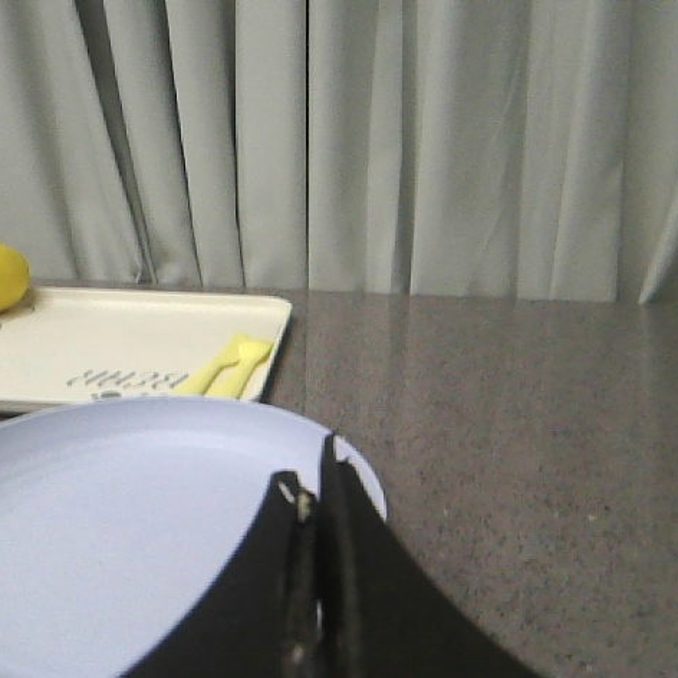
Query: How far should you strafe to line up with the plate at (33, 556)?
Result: Left by 12.6 centimeters
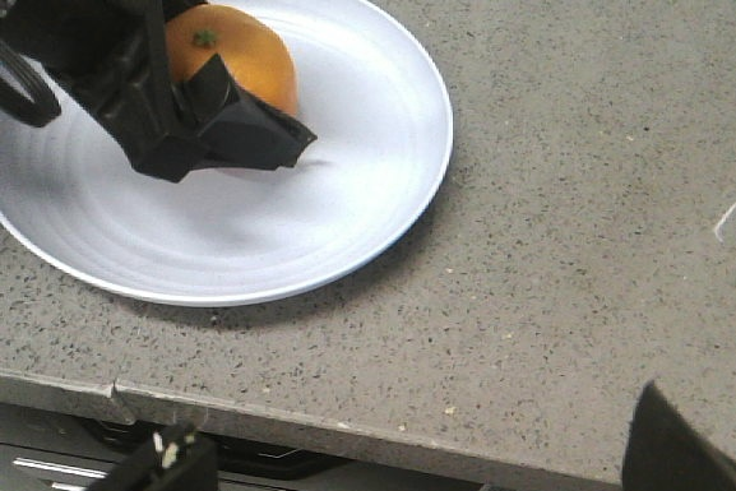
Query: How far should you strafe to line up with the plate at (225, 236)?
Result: Left by 9.1 centimeters
